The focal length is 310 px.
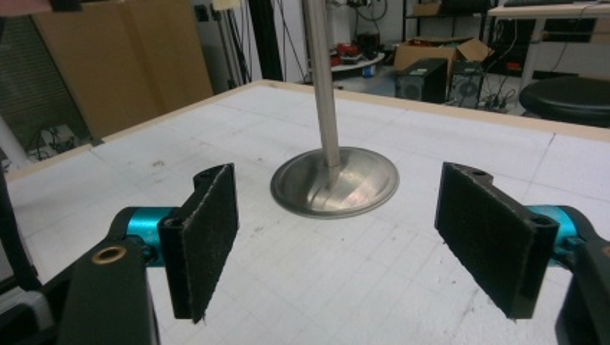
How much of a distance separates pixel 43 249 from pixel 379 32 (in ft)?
12.80

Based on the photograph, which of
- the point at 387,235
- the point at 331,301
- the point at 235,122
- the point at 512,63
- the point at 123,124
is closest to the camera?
the point at 331,301

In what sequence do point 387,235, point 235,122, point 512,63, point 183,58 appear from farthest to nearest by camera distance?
1. point 512,63
2. point 183,58
3. point 235,122
4. point 387,235

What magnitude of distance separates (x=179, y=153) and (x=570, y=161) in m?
0.50

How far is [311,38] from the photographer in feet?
0.94

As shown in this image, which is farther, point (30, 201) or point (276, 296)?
point (30, 201)

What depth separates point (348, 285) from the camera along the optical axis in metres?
0.24

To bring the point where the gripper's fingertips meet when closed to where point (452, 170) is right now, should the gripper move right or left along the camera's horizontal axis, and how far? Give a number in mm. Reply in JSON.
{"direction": "right", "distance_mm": 35}

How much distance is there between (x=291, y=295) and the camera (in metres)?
0.23

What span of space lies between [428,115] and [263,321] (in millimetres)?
396

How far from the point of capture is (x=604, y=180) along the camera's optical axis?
12.02 inches

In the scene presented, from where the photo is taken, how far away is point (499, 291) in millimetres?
74

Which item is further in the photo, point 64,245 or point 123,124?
point 123,124

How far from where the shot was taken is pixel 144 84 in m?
1.90

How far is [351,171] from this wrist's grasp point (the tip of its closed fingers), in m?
0.24

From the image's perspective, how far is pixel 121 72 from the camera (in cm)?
179.9

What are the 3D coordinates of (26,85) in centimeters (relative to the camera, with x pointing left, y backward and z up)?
(171.8, -191.9, 53.5)

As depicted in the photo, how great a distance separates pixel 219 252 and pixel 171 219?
2.0 cm

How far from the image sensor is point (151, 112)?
197.5 centimetres

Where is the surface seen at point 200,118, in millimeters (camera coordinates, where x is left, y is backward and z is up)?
(200, -602, 103)

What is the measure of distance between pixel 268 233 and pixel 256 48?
1.42 meters

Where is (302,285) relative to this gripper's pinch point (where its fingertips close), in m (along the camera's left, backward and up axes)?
(0.010, -0.130, -0.082)

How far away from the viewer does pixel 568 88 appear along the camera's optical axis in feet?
3.43

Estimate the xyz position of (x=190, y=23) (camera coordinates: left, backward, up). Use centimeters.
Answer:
(73.0, -199.1, 95.1)

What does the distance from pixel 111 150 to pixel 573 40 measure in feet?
7.92

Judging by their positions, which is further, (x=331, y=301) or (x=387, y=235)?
(x=387, y=235)

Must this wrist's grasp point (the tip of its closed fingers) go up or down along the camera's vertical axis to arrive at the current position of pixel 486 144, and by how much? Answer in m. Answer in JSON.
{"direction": "up", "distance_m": 0.041}
